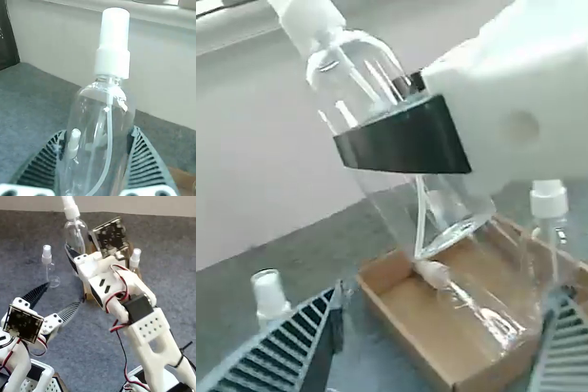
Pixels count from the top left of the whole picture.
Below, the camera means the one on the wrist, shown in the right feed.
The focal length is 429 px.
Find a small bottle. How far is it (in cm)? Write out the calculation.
Pixel: (269, 298)
Endpoints: (256, 301), (284, 291)
Apparent size = √((284 − 256)² + (301 − 291)²) = 30 px
Actual size ≈ 1.8 cm
Distance = focal length × actual size / apparent size = 429 × 1.8 / 30 = 25.7 cm
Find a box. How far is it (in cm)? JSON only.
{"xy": [510, 376], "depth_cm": 31.8}
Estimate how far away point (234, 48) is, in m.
0.44
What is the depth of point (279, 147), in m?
0.51
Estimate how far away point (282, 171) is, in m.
0.53
